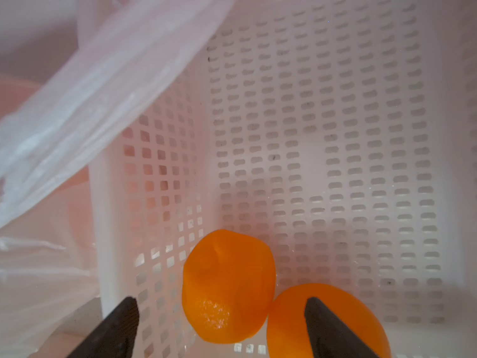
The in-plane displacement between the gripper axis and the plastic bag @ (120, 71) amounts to 0.036 m to the left and 0.089 m up.
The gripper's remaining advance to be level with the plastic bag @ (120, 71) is 0.021 m.
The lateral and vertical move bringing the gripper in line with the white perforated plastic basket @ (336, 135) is 0.099 m to the right and 0.044 m up.
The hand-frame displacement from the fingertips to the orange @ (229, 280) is 0.005 m to the right, 0.022 m down and 0.035 m forward.
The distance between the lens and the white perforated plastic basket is 0.182 m.
